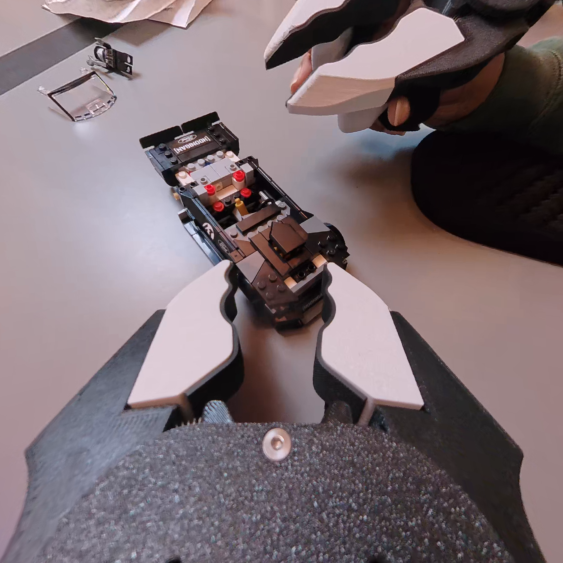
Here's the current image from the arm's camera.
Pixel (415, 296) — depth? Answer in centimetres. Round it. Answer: 17 centimetres
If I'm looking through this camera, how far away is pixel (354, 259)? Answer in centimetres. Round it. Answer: 18 centimetres
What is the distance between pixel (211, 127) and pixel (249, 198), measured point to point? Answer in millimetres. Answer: 66 millimetres
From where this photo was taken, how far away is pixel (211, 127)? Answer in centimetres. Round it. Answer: 18 centimetres
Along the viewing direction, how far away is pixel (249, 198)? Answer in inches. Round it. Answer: 7 inches
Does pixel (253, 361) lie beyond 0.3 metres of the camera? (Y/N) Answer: N
